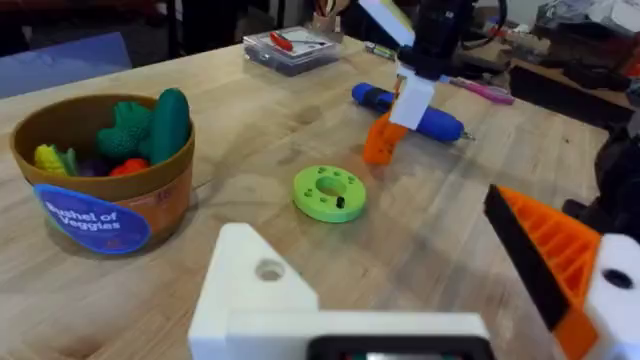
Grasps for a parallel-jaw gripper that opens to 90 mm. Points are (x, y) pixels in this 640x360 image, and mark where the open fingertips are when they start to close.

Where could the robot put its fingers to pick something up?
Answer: [[293, 219], [330, 194]]

